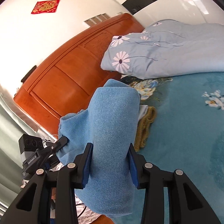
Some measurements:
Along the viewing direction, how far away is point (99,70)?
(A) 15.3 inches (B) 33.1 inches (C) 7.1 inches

(B)

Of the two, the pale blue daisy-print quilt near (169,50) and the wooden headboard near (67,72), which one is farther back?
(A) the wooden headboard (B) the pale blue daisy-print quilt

(A)

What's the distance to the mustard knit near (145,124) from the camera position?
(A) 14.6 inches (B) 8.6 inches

(A)

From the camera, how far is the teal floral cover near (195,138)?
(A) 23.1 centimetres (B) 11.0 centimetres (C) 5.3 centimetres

(A)

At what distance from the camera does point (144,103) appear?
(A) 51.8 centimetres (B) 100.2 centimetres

(A)

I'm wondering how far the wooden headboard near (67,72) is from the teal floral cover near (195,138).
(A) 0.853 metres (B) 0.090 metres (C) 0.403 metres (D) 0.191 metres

(A)

